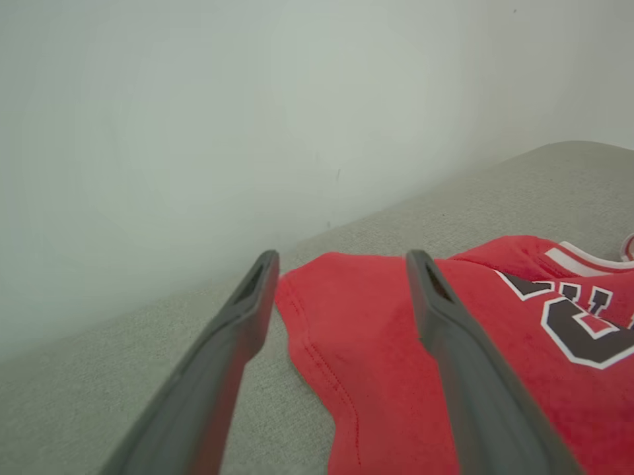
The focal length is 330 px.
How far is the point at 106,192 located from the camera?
1.197ft

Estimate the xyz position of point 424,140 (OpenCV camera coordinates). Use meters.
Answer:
(0.194, -0.176, 0.567)

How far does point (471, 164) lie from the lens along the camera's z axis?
2.149 ft

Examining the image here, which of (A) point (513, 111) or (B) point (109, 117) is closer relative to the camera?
(B) point (109, 117)

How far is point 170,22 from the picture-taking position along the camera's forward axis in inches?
12.95

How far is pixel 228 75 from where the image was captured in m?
0.377

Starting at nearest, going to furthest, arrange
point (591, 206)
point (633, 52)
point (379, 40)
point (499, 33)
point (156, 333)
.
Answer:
1. point (156, 333)
2. point (591, 206)
3. point (379, 40)
4. point (499, 33)
5. point (633, 52)

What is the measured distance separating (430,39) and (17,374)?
63.2 centimetres

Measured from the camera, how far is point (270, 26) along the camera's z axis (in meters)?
0.375

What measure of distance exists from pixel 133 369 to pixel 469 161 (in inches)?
25.93

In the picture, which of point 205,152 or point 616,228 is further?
point 205,152

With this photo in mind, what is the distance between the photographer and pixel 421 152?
1.891 ft

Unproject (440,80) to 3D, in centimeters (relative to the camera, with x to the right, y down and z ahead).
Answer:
(21.0, -27.0, 53.0)

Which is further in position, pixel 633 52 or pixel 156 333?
pixel 633 52

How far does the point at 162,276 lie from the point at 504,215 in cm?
42.6

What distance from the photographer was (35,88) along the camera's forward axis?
301 millimetres

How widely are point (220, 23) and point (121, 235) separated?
0.881ft

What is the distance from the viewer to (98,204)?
0.366m

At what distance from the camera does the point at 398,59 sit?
1.564ft

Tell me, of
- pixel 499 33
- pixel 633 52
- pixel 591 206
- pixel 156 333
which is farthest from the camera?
pixel 633 52

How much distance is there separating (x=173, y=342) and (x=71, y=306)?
23.0cm

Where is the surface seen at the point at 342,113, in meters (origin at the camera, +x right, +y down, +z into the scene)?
(0.036, -0.184, 0.470)

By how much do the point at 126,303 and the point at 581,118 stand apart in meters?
1.083
